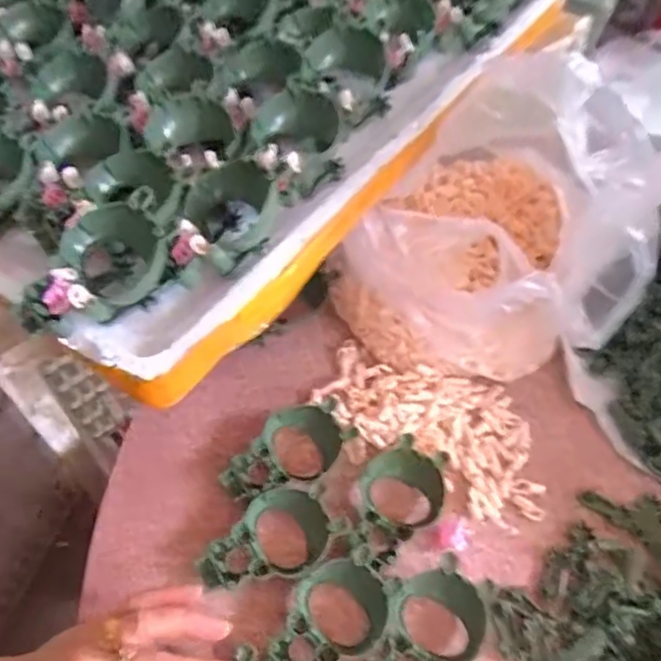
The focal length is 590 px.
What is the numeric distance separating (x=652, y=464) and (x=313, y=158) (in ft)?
1.112

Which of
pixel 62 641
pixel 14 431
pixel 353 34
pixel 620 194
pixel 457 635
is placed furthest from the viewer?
pixel 14 431

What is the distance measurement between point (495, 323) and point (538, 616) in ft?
0.685

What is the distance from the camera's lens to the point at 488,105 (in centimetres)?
45.4

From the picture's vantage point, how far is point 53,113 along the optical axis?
1.414ft

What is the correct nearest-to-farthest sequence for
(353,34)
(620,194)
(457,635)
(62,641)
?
(62,641), (457,635), (620,194), (353,34)

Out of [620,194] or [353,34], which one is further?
[353,34]

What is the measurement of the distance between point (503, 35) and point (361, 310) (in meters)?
0.253

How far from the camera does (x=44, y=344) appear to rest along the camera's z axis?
0.370 meters

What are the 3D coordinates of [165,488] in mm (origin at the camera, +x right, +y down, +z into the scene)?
(-124, 119, 422)

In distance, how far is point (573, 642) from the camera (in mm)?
376

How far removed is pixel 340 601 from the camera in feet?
1.265

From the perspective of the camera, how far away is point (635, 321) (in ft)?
1.668

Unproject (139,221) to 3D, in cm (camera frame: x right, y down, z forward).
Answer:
(-11.3, -6.1, 34.8)

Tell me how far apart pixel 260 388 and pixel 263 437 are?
56mm

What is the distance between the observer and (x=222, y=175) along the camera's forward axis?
0.374 meters

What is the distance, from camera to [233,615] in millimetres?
378

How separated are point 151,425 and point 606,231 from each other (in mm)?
372

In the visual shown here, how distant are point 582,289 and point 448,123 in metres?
0.169

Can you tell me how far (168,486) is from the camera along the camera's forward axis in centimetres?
42.3

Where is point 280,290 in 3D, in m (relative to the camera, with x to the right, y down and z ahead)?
(-0.032, -0.023, 0.369)

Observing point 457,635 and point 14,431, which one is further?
point 14,431

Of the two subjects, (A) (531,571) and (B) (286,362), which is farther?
(B) (286,362)
